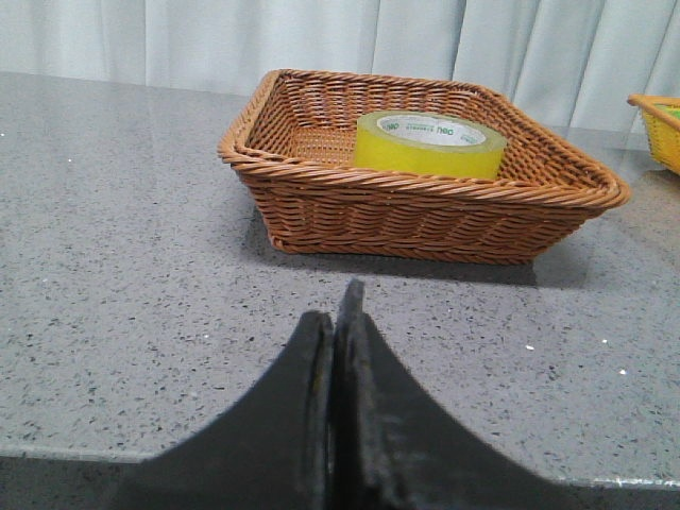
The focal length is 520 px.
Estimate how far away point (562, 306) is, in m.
0.305
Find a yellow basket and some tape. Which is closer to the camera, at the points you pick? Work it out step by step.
Yellow basket: at (662, 124), depth: about 56.0 cm
Tape: at (417, 142), depth: about 35.4 cm
Comparison: 35.4 < 56.0
Closer to the camera: tape
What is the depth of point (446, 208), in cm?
29.4
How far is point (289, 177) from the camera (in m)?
0.274
